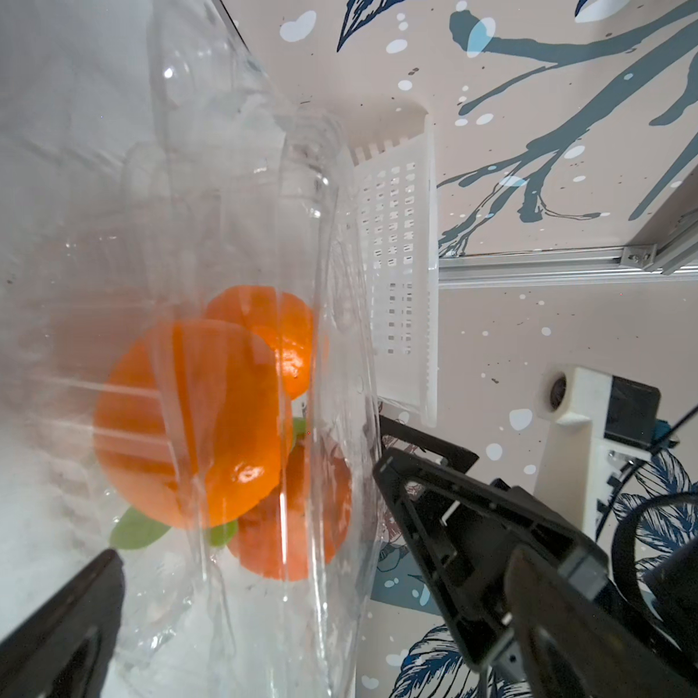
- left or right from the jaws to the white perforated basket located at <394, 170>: Right.
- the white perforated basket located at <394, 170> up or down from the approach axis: Up.
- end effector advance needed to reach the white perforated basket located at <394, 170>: 32.5 cm.
